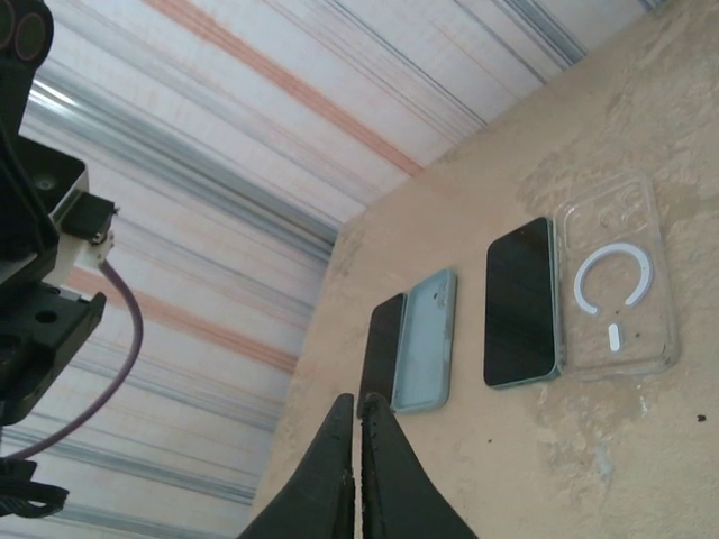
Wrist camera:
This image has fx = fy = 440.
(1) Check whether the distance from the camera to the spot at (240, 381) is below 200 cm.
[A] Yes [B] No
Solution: [A]
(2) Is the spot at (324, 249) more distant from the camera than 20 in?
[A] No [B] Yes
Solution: [B]
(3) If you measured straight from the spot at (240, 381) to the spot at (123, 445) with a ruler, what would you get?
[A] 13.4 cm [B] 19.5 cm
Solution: [B]
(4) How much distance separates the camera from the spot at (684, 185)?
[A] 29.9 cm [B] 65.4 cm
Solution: [A]
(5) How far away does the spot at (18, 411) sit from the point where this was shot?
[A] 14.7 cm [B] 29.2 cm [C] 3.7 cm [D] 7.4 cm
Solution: [A]
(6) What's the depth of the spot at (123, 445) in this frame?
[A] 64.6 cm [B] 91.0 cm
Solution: [A]
